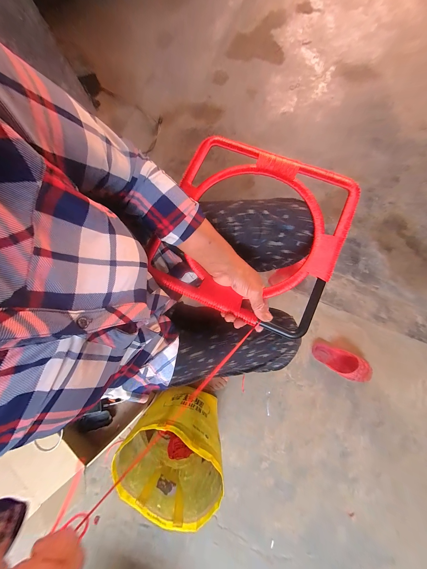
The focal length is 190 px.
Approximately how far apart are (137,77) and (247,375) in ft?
5.564

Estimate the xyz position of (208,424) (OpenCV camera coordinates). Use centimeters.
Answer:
(-1.6, 41.1, 55.0)

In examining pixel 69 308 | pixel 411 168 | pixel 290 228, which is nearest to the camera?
pixel 69 308

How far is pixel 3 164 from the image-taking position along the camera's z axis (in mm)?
132

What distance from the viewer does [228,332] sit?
0.375m

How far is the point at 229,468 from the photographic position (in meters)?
0.672

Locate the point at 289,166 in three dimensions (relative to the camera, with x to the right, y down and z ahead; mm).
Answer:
(153, -237, 378)

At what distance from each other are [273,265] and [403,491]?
37.33 inches

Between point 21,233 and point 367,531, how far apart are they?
122.4 centimetres

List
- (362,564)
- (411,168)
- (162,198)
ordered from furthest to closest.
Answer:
1. (411,168)
2. (362,564)
3. (162,198)

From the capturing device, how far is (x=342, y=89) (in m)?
0.977

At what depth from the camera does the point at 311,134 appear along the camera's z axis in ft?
3.159

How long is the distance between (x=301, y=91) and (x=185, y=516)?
179.8 cm

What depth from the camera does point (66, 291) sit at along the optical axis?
0.193 metres

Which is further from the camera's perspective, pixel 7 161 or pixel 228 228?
pixel 228 228

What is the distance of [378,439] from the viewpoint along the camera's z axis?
68.5 cm

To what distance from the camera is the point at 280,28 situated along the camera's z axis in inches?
41.80

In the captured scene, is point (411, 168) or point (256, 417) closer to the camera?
point (256, 417)

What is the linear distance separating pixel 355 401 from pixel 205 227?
2.887 feet

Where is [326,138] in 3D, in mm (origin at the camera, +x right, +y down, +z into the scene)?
(582, -750, 965)

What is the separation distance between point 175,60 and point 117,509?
219.2 cm

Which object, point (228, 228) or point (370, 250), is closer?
point (228, 228)

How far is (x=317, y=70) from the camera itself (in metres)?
1.049
